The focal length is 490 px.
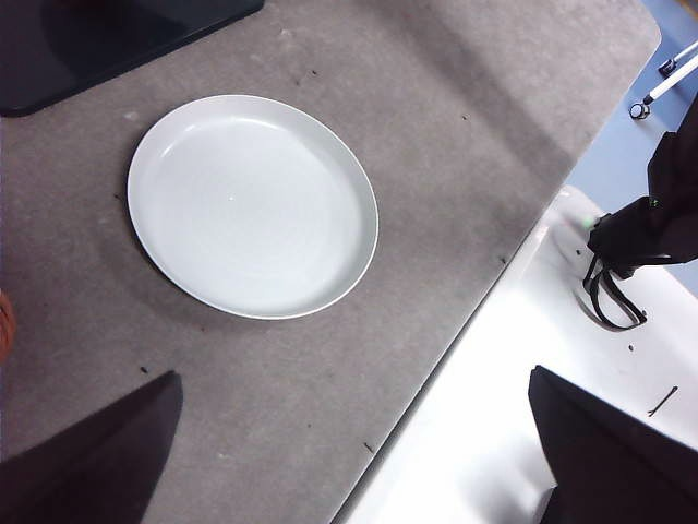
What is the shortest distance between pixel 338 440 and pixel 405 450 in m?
0.052

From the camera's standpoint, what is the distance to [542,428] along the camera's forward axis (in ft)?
0.370

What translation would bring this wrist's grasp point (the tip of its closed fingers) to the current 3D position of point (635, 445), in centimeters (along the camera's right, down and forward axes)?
(4.5, 0.1, -4.0)

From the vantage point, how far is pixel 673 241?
45.4cm

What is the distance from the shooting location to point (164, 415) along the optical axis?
0.112m

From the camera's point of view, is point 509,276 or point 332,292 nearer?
point 332,292

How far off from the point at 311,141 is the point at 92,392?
24.9cm

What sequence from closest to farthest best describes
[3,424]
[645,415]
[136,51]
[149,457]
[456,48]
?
[149,457], [3,424], [136,51], [645,415], [456,48]

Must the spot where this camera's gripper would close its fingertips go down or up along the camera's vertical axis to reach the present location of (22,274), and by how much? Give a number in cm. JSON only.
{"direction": "up", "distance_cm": 2.2}

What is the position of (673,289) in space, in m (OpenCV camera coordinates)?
(0.351, 0.030, 0.553)

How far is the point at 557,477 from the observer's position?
0.352 ft

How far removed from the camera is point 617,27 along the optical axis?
0.746 m

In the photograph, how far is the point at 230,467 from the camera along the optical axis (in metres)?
0.312

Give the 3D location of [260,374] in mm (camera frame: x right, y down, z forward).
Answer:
(-67, 77, 341)

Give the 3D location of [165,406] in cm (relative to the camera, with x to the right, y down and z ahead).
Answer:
(-4.3, 3.3, 11.2)

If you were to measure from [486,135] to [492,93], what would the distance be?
66 millimetres

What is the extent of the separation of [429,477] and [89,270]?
274mm

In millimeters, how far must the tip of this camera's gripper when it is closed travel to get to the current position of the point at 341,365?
249

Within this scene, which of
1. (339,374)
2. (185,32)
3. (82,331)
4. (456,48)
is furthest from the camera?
(456,48)

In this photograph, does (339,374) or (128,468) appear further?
(339,374)

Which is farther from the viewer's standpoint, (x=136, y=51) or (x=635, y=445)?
(x=136, y=51)

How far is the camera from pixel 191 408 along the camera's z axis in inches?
12.42

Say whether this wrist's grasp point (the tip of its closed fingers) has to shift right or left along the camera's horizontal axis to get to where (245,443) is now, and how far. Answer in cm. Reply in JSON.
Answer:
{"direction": "left", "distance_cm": 7.3}

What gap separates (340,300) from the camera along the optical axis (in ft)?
1.270

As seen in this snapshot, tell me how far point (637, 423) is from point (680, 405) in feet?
1.605

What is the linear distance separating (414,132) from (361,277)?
0.175m

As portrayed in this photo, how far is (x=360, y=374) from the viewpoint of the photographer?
37.0cm
